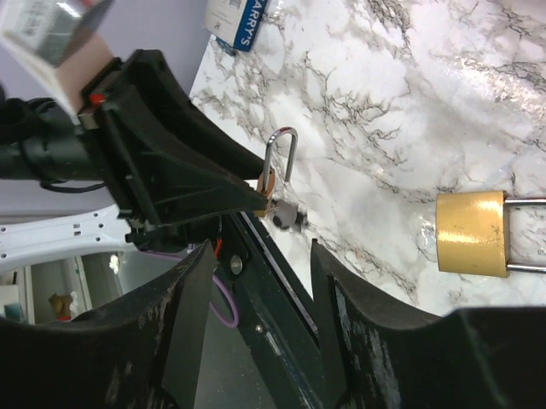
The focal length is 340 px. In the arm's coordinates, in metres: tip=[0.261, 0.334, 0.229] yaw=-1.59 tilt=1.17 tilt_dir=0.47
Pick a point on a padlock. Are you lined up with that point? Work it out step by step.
Padlock: pixel (473, 226)
Where the gripper would land, going straight down: (442, 238)
Offset right in the picture: about 0.024 m
Offset up in the picture: about 0.010 m
Picture right, in the arm's axes = (cos(yaw), sin(yaw)) = (cos(-1.59), sin(-1.59)) = (-0.019, -1.000)
Picture up, in the arm's axes = (-sin(yaw), cos(yaw)) = (1.000, -0.019)
Move = offset right * picture right + offset up * picture up = 0.024 * (-0.019, -1.000) + 0.010 * (1.000, -0.019) = (0.010, -0.024) m
Goal = tip + move = (0.261, 0.334) + (0.010, -0.024) = (0.271, 0.310) m
Length of the move = sqrt(0.010^2 + (-0.024)^2) = 0.026 m
Lined up (within 0.02 m)? 0.026 >= 0.02, so no
